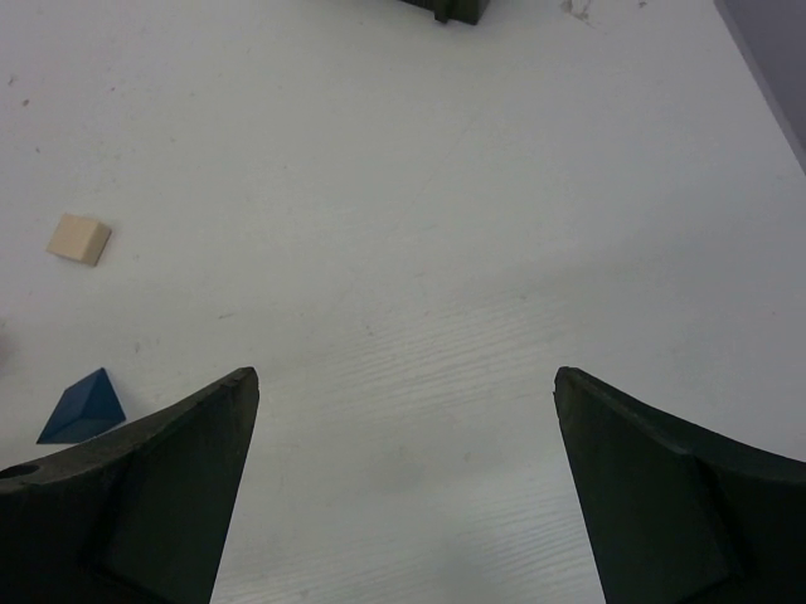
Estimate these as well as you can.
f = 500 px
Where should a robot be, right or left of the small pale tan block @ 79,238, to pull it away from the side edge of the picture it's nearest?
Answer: Right
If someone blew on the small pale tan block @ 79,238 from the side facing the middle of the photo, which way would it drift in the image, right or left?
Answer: Left
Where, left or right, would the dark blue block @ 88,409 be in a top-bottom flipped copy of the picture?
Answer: Left
